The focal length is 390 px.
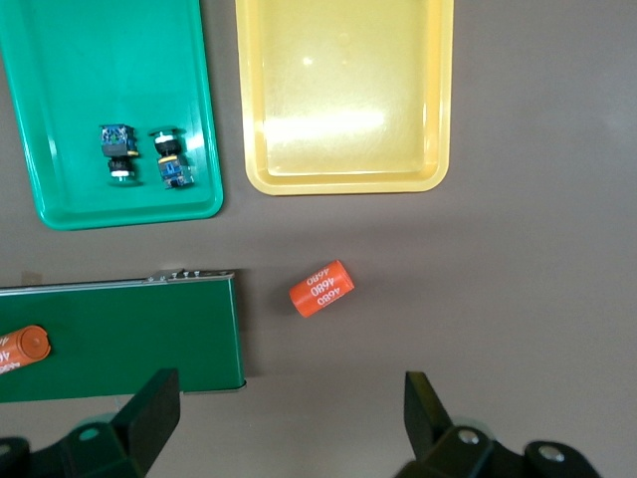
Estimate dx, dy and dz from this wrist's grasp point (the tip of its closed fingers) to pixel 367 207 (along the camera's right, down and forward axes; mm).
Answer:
(75, -105, 370)

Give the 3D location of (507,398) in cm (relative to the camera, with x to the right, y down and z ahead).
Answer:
(28.5, 24.2, 58.5)

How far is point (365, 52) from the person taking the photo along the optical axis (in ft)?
1.631

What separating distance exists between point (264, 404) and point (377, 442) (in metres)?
0.187

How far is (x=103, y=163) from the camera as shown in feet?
1.719

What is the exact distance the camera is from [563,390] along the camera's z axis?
22.98 inches

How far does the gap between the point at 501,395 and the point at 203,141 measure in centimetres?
57.4

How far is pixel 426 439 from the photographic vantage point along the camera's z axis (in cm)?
11.8

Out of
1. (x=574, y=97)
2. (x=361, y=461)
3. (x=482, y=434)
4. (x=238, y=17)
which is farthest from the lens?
(x=361, y=461)

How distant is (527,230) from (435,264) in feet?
0.448

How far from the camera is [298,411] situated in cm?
58.8

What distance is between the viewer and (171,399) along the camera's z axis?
0.469 ft

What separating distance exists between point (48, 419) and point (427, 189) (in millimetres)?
664

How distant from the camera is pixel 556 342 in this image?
0.569 metres

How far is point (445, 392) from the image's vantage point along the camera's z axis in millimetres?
583

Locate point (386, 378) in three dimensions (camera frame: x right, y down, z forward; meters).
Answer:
(0.099, 0.208, 0.579)

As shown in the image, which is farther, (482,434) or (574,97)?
(574,97)

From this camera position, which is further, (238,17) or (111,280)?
(111,280)

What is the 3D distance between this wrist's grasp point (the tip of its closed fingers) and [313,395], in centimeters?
45.5

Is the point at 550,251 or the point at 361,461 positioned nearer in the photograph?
the point at 550,251

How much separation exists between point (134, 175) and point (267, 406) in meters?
0.389

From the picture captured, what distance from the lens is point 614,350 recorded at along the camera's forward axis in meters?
0.572

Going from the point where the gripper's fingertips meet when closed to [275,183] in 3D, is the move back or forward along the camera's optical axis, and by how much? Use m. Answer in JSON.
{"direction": "forward", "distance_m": 0.351}

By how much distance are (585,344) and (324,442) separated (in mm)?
422

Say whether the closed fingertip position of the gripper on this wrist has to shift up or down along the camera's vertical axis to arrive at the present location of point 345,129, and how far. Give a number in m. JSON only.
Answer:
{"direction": "up", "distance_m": 0.208}

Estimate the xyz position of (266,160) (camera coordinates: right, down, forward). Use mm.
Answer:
(-74, -108, 522)

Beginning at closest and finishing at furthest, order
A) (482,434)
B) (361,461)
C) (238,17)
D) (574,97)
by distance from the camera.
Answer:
(482,434), (238,17), (574,97), (361,461)
